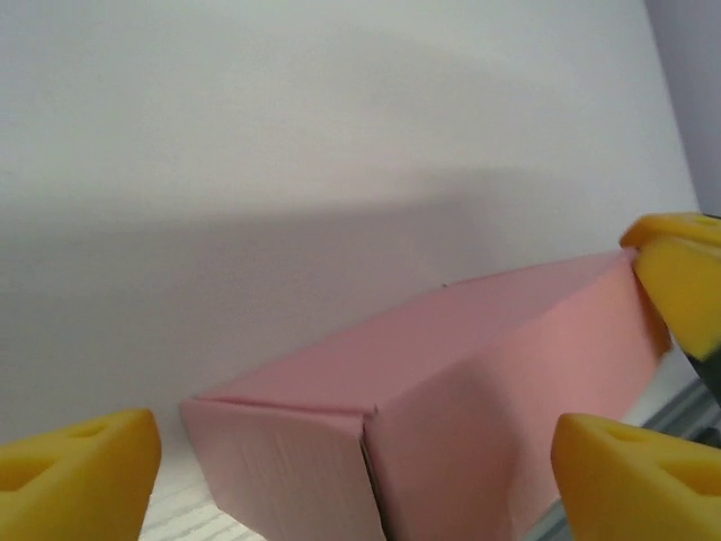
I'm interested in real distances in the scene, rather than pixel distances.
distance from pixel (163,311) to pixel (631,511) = 14 centimeters
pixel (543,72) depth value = 36 centimeters
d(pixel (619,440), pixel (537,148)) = 30 centimeters
